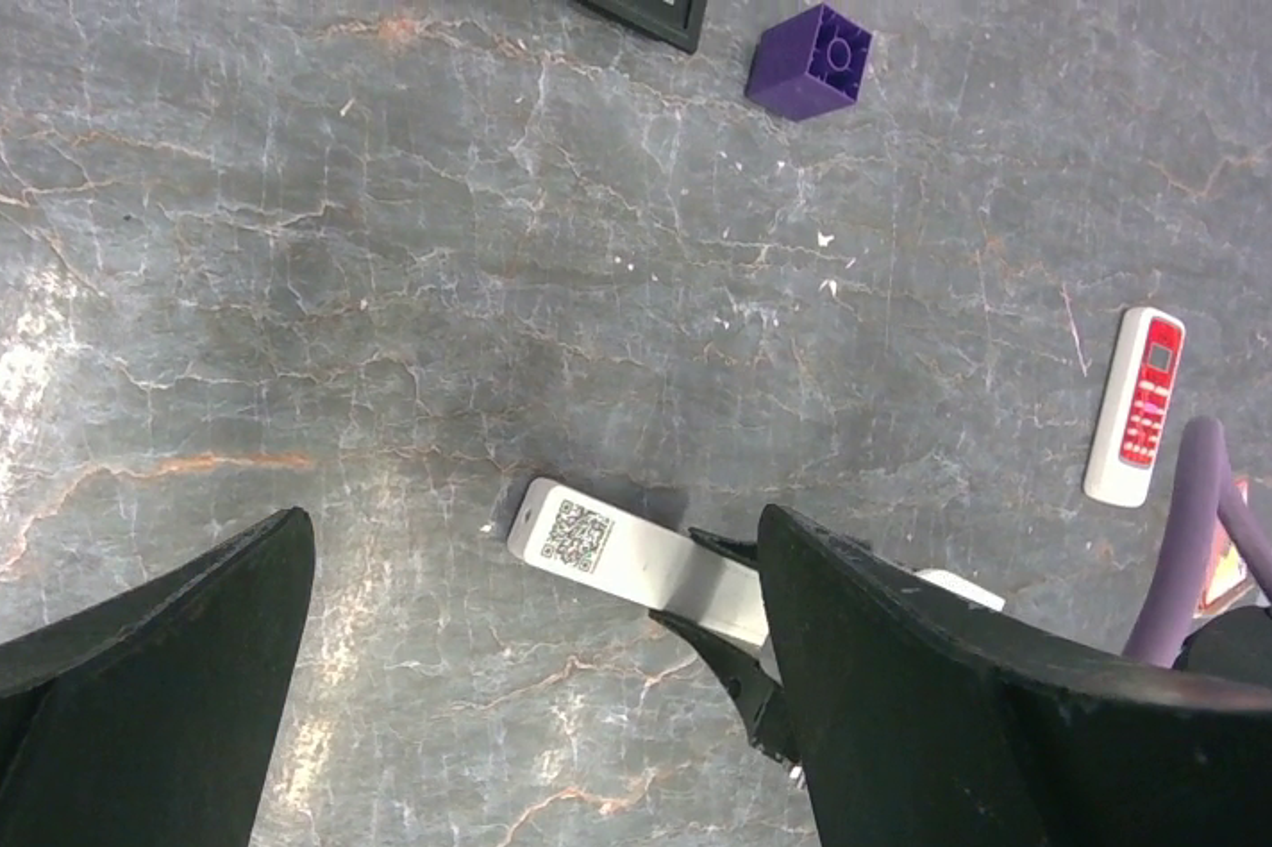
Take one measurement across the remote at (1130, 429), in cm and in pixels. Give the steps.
Real size ≈ 13.3 cm
Opposite edges: (1113, 505), (1158, 312)
Size in the image = √((1158 - 1113)² + (505 - 312)²) = 198 px
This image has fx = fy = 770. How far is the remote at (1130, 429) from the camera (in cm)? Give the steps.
Distance from the camera = focal length · real size / size in the image = 770 · 13.3 / 198 = 51.7 cm
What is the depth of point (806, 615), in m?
0.121
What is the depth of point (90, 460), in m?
0.263
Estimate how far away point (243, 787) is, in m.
0.113
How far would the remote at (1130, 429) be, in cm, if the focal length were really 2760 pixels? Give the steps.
Distance from the camera = focal length · real size / size in the image = 2760 · 13.3 / 198 = 185.4 cm
